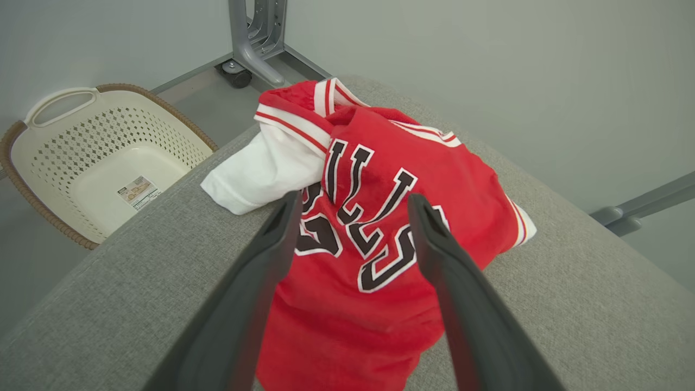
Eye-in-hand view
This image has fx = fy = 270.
> depth from camera for point x=194, y=46
567 mm
> Estimate, in the real 3D scene, the distance from point x=491, y=369 to point x=52, y=134.
649 mm
> How far is the cream laundry basket seen at x=103, y=157 from me, looking through this camera?
517 mm
